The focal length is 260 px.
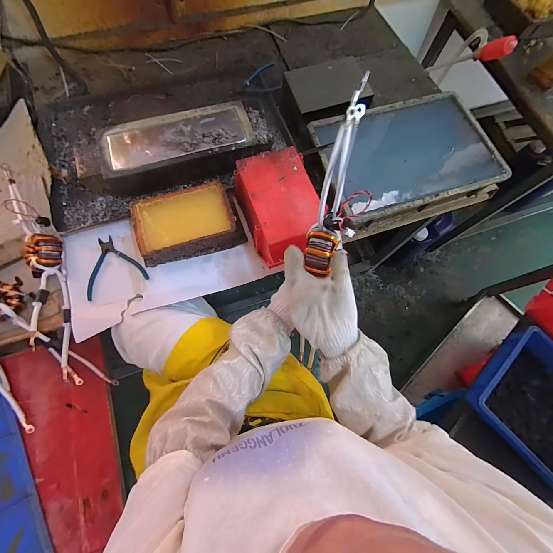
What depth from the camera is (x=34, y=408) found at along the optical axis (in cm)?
55.0

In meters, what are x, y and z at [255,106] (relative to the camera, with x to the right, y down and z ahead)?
(-0.051, -0.420, 0.644)

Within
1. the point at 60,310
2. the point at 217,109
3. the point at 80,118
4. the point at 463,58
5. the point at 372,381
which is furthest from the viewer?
the point at 463,58

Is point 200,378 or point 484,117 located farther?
point 484,117

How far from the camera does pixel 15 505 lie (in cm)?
47.0

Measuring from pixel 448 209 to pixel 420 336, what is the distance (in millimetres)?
885

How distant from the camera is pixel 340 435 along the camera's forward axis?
0.284 m

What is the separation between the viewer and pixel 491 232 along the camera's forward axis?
5.080ft

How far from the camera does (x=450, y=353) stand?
1.187 meters

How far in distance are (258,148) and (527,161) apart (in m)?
1.564

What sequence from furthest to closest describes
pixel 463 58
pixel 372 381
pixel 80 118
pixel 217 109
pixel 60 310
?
pixel 463 58 > pixel 80 118 > pixel 217 109 > pixel 60 310 > pixel 372 381

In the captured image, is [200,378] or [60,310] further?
[60,310]

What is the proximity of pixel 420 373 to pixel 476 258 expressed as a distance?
2.682 ft

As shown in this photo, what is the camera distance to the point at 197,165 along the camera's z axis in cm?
62.5

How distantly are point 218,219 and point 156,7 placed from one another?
722 millimetres

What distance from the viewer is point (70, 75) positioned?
2.494 feet

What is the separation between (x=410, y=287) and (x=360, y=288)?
28.3cm

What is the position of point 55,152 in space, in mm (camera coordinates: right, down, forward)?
(-563, -315, 665)

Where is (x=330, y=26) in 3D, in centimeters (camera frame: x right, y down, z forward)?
(18.6, -85.8, 89.7)

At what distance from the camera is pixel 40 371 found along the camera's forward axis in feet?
1.872

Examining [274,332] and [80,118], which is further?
[80,118]

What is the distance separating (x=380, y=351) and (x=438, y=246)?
4.441ft

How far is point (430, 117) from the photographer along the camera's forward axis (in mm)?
692
